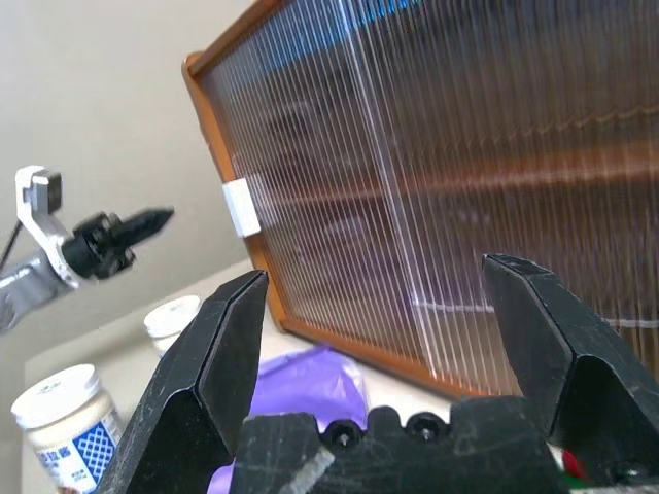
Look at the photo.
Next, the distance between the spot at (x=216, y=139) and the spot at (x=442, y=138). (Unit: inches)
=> 10.8 inches
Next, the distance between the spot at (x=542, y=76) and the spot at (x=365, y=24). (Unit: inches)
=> 4.2 inches
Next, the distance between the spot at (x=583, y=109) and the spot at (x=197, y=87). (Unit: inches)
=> 14.1 inches
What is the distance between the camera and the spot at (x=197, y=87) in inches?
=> 16.2 inches
